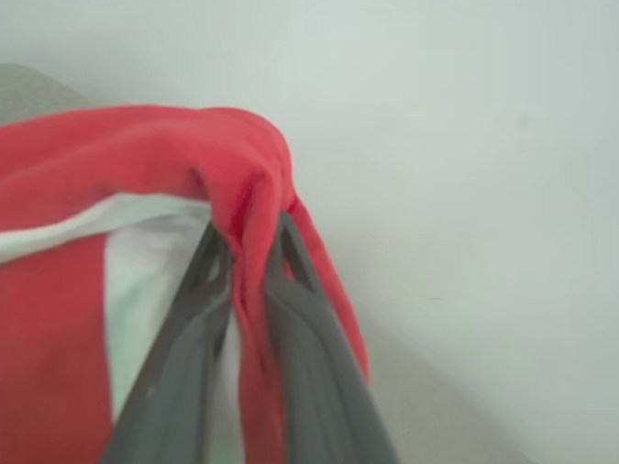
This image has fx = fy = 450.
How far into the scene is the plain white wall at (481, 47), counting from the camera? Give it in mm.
435
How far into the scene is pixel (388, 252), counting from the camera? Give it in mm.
613
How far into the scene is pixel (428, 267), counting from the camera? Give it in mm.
628
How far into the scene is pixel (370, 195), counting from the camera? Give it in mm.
552
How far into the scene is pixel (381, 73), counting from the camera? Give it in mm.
452
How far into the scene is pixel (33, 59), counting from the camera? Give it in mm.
436
